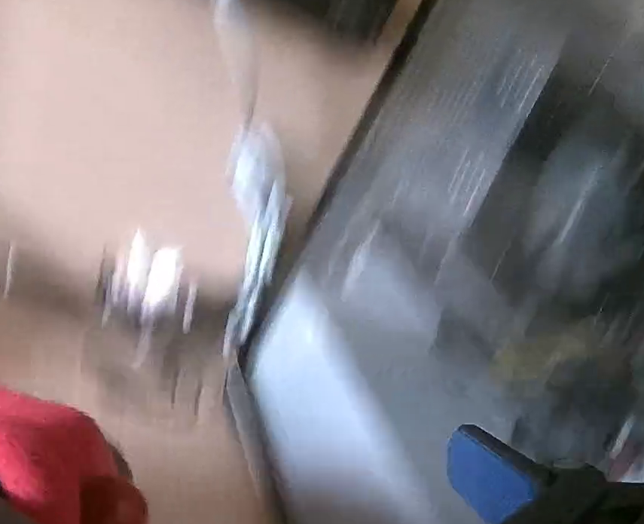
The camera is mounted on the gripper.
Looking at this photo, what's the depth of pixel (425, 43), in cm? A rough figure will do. 32
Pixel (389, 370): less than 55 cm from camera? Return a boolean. True
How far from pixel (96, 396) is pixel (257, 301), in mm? 138
